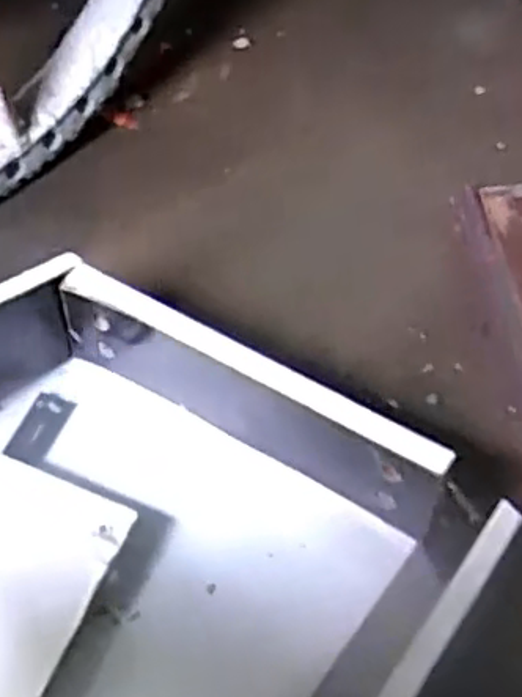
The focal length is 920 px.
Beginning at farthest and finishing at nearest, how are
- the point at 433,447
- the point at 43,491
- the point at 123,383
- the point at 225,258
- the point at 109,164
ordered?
the point at 109,164 > the point at 225,258 > the point at 123,383 > the point at 43,491 > the point at 433,447

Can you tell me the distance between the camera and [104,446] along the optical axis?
0.722 meters

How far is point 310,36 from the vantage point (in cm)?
102.3

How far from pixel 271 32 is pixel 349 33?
0.288ft

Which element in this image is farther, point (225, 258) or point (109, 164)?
point (109, 164)

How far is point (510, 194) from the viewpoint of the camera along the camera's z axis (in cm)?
82.1

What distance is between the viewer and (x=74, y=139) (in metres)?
0.899

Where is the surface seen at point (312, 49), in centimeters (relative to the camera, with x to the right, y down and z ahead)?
(5.6, -33.0, 101.4)

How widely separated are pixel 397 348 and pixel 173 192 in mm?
269

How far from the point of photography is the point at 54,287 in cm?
69.4

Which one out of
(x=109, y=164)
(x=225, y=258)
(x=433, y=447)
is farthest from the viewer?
(x=109, y=164)

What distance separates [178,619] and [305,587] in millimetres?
89

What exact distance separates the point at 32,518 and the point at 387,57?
2.079 ft

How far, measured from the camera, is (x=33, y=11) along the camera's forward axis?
3.143 ft

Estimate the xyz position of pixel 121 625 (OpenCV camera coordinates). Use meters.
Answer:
(-0.093, 0.186, 0.625)

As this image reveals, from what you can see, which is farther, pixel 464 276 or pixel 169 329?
pixel 464 276

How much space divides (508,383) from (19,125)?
0.491m

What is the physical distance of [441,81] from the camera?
98.0 cm

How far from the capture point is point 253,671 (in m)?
0.603

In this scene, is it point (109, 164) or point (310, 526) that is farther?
point (109, 164)

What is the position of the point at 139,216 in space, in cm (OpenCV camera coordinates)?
(-11.3, -12.2, 85.2)

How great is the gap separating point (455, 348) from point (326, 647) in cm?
27.7

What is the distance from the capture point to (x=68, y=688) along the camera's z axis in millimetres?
602
